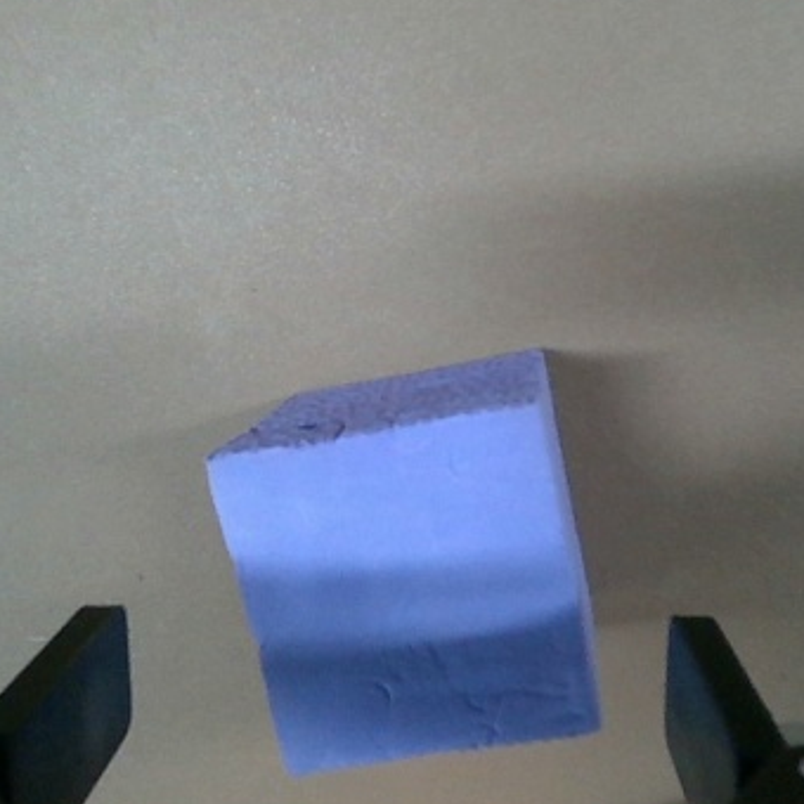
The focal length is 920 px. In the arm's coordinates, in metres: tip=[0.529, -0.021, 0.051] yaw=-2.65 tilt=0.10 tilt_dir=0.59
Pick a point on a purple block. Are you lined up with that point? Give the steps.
Purple block: pixel (393, 511)
Where the gripper would land: (400, 659)
Gap right in the picture ≈ 0.000 m
Gap up in the picture ≈ 0.027 m
Picture right, in the arm's axes = (cos(yaw), sin(yaw)) = (cos(-2.65), sin(-2.65)) = (-0.882, -0.472)
Picture up, in the arm's axes = (-sin(yaw), cos(yaw)) = (0.472, -0.882)
Move = gap right × picture right + gap up × picture up = 0.000 × (-0.882, -0.472) + 0.027 × (0.472, -0.882) = (0.013, -0.024) m
New position = tip + move = (0.529, -0.021) + (0.013, -0.024) = (0.542, -0.045) m
Distance to move = √(0.013² + (-0.024)²) = 0.027 m
Lined up (within 0.02 m)? 0.027 ≥ 0.02, so no
